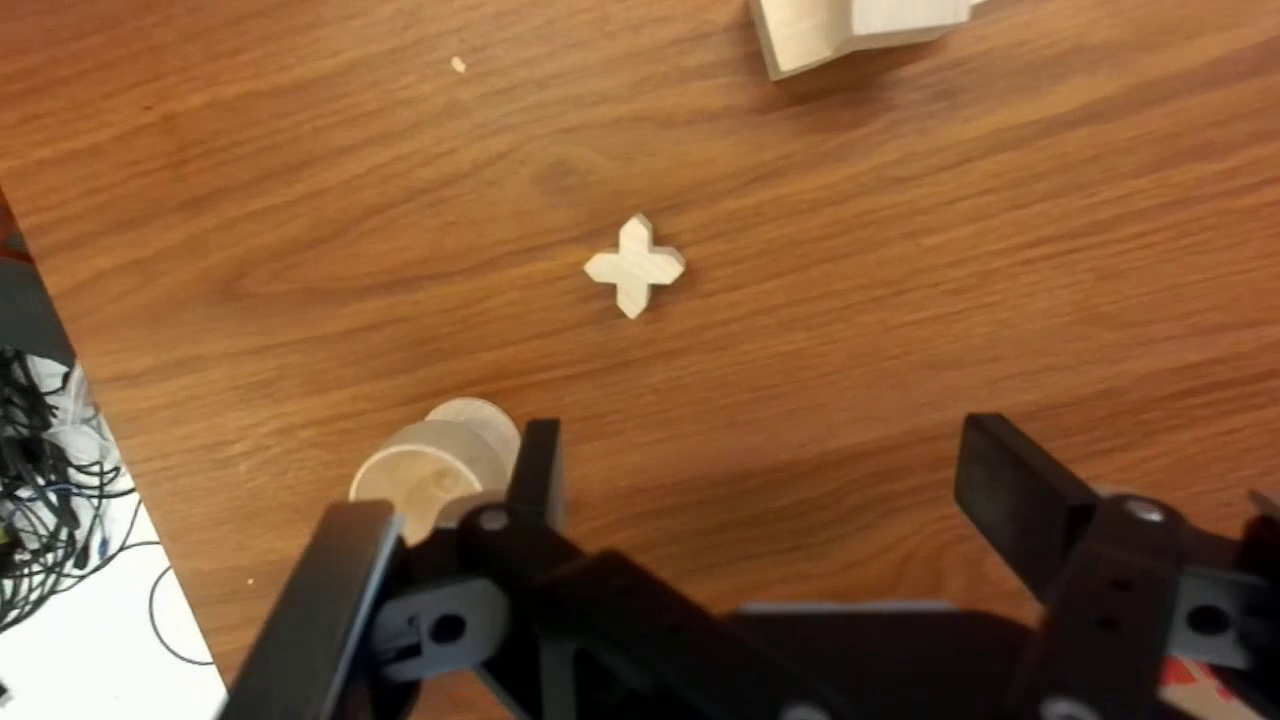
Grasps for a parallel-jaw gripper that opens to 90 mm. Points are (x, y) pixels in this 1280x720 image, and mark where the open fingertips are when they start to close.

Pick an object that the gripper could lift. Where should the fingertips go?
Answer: [[588, 219], [683, 313]]

